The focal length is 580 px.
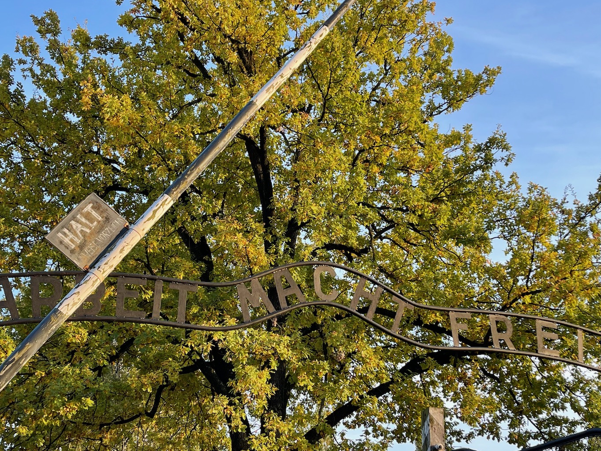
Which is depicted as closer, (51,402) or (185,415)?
(51,402)

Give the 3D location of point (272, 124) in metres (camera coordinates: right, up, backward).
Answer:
(-0.56, 2.04, -11.67)

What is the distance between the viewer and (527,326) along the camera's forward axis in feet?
38.2

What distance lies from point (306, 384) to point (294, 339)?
875 mm

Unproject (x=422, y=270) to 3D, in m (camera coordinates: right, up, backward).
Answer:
(2.69, -0.99, -12.78)

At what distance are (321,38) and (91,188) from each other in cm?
789

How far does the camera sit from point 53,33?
14309 millimetres

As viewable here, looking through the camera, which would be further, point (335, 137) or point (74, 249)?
point (335, 137)

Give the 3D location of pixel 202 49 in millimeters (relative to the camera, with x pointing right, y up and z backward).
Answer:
(-2268, 4089, -13433)

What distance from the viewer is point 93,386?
1062cm

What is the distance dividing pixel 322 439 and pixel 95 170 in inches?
308

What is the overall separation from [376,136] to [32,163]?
7.53 meters

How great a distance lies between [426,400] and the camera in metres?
12.1

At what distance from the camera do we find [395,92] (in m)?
13.6

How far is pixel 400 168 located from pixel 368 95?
6.69 feet

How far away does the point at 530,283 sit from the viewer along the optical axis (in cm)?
1172

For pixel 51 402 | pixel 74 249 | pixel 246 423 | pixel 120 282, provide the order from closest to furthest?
pixel 74 249
pixel 120 282
pixel 51 402
pixel 246 423

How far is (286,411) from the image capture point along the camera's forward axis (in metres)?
13.0

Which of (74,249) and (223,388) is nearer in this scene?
(74,249)

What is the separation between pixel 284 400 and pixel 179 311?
6801 millimetres

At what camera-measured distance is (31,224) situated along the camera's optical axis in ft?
40.9

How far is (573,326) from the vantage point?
7.78 metres

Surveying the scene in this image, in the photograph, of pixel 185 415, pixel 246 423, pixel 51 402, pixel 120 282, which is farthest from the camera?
pixel 185 415
